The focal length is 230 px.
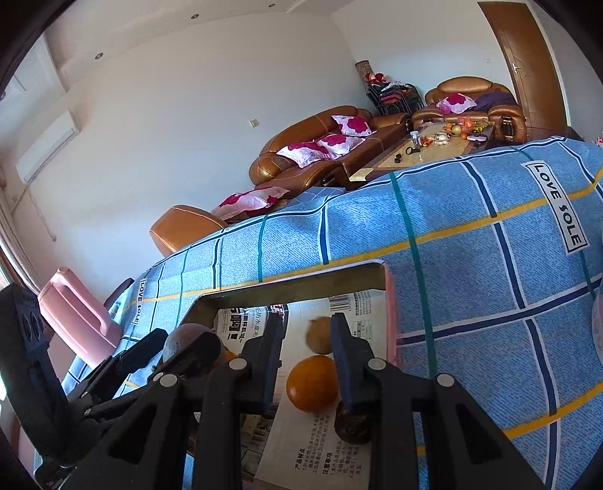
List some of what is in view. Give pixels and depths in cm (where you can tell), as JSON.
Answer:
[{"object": "dark fruit", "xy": [352, 426], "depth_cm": 8.8}, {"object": "small brown fruit", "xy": [319, 337]}]

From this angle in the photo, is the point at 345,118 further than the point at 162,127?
Yes

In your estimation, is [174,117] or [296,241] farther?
[174,117]

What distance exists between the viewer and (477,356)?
106mm

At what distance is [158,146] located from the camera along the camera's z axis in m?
1.77

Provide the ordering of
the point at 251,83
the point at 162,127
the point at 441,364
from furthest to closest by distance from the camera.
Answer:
the point at 251,83
the point at 162,127
the point at 441,364

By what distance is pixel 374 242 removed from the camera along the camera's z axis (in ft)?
0.64

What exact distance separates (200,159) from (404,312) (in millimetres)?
2482

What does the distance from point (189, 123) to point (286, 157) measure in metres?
1.12

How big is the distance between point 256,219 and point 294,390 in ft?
0.70

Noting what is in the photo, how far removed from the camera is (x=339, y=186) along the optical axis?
1.90 metres

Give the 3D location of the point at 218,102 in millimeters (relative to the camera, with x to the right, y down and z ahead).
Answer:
(-953, -1746, 2011)

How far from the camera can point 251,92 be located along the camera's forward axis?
2.20 meters

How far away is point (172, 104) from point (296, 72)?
68.48 inches

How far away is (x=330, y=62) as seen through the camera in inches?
106.14

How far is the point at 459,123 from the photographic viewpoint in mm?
1208

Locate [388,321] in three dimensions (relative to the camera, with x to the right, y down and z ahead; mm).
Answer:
(45, 33, 114)

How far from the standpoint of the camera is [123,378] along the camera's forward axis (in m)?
0.12
